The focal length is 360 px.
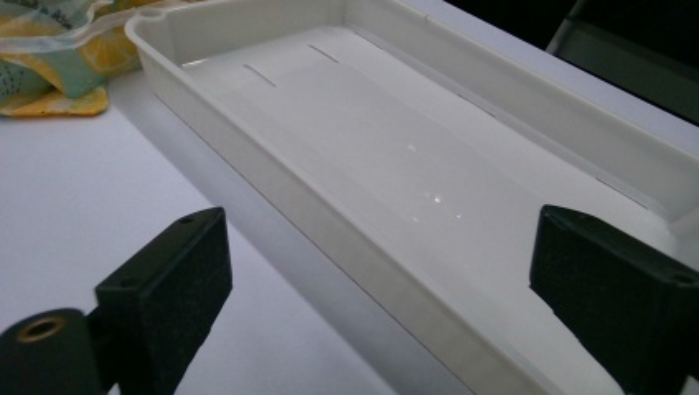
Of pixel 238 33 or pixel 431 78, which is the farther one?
pixel 431 78

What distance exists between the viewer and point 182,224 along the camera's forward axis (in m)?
0.08

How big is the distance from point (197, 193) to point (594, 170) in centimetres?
26.1

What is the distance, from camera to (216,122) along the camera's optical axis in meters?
0.18

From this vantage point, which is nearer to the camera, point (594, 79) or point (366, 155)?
point (366, 155)

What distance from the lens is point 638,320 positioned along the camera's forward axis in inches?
2.57

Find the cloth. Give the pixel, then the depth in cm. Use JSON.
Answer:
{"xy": [50, 74], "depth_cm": 18.6}

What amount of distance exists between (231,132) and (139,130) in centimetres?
7.0

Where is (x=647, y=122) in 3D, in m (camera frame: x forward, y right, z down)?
(0.327, 0.274, -0.069)

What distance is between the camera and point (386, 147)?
230 millimetres

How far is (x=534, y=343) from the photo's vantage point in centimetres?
16.1

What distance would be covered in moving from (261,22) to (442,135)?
0.16 meters

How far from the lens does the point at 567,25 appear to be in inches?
57.30

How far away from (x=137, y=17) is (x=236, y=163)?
0.362 feet

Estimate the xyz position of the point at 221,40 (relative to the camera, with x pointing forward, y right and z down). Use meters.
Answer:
(0.259, -0.092, -0.114)

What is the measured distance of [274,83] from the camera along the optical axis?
254 mm

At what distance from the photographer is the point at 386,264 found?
13.6 centimetres

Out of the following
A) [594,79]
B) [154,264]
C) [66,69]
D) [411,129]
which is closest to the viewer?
[154,264]
